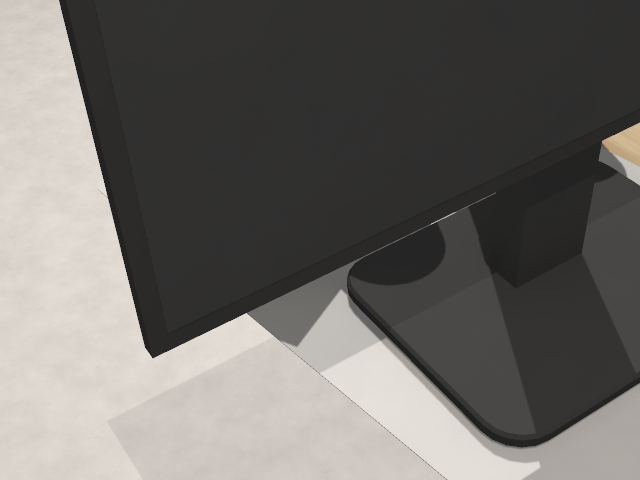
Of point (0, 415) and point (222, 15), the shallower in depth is point (222, 15).
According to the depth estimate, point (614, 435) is 0.504m from the camera.
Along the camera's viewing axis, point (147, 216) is 0.371m out.
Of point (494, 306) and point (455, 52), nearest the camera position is point (455, 52).
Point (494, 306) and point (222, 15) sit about 0.292m from each other.
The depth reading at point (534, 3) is 0.430m.
